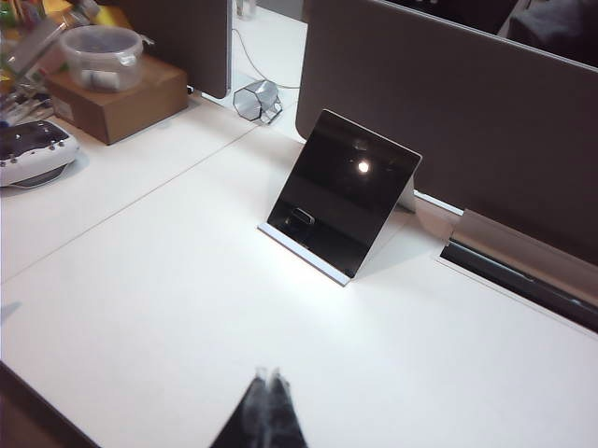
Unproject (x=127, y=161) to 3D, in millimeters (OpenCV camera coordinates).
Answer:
(-360, -126, 869)

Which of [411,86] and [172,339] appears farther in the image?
[411,86]

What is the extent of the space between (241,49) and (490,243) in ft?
3.241

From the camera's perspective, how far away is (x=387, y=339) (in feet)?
2.095

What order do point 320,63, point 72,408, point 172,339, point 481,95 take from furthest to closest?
point 320,63 → point 481,95 → point 172,339 → point 72,408

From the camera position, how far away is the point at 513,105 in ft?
2.264

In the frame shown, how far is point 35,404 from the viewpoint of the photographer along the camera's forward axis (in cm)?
51.1

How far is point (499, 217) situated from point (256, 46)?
3.200 feet

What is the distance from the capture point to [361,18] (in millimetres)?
750

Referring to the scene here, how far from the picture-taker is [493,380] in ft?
2.005

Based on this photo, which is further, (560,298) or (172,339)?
(560,298)

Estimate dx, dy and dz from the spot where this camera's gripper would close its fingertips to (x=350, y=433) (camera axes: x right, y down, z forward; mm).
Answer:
(67, 224, 433)

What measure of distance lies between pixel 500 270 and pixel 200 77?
796 millimetres

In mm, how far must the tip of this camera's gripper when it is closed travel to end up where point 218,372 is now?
507

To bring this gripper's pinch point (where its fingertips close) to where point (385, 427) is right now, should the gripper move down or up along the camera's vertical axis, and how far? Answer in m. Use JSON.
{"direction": "down", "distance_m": 0.223}

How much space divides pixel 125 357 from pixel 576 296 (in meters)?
0.746

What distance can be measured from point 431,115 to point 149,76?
2.030 ft

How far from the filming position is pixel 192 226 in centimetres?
75.8

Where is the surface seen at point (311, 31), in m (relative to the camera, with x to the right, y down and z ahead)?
(0.014, -0.366, 0.815)

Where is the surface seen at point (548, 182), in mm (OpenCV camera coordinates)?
(415, -69, 728)

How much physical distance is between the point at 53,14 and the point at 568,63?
1.004 m

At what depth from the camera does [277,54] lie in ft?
4.505

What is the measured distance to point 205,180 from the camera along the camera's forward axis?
2.808 ft

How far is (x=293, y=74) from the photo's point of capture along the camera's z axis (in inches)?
50.66

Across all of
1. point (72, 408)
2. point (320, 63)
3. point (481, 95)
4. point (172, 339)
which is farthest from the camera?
point (320, 63)

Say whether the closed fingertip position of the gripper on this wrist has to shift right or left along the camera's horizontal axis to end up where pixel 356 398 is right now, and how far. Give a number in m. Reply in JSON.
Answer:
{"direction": "right", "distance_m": 0.078}

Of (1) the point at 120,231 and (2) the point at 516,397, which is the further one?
(1) the point at 120,231
